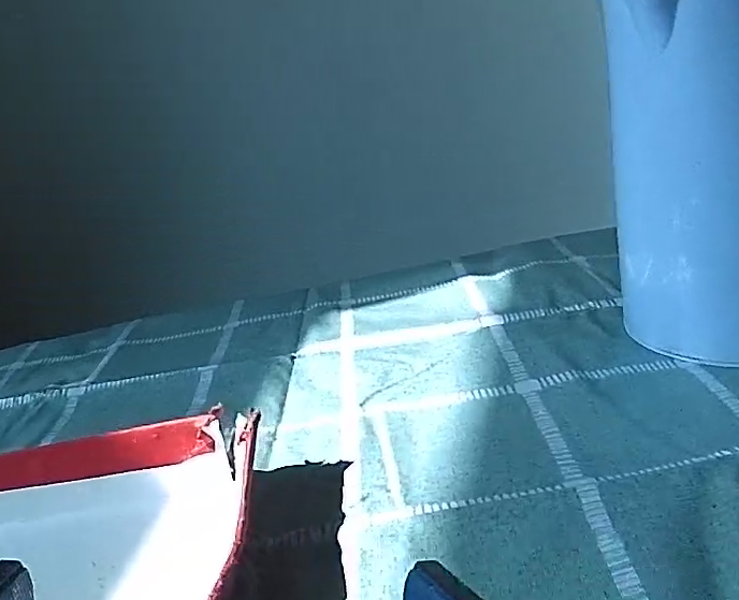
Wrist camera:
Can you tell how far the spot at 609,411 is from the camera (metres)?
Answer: 0.358
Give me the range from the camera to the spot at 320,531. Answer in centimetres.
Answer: 29.9
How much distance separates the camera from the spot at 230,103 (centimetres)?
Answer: 112.7
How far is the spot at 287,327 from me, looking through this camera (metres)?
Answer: 0.566
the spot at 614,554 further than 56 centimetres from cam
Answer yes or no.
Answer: no
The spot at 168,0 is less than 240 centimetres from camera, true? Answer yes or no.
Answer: yes
